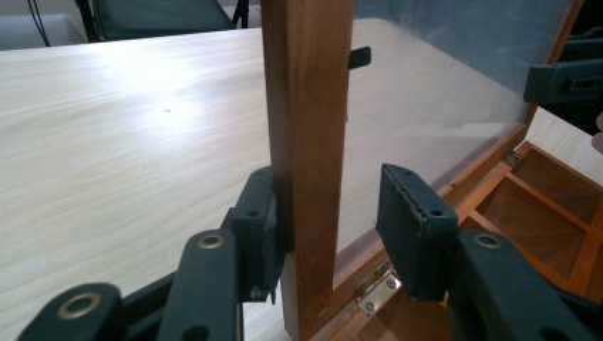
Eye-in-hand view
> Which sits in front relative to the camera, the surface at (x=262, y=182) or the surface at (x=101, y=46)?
surface at (x=262, y=182)
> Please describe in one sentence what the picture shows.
A dark robotic gripper is positioned around the edge of the wooden-framed, transparent lid of a compartmented wooden box on a pale table.
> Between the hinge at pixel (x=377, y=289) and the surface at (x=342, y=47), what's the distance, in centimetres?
10.2
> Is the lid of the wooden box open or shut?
It is open.
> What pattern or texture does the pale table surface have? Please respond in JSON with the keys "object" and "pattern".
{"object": "table surface", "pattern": "light wood grain"}
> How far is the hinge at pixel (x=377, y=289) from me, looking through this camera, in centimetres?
13.0
